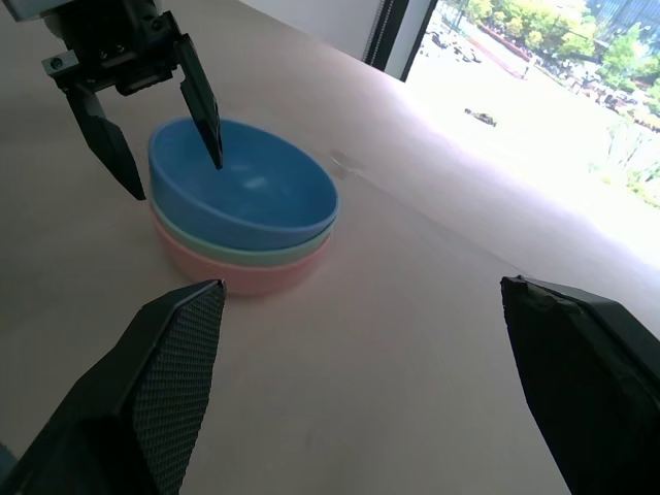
Prompt: What's the z-distance of the spot at (658, 294) from the camera? Answer in cm. Answer in a sentence.
Response: Measured from the camera, the spot at (658, 294) is 45.4 centimeters away.

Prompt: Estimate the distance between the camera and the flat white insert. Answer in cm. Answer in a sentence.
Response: I can't tell, because I don't see any flat white insert.

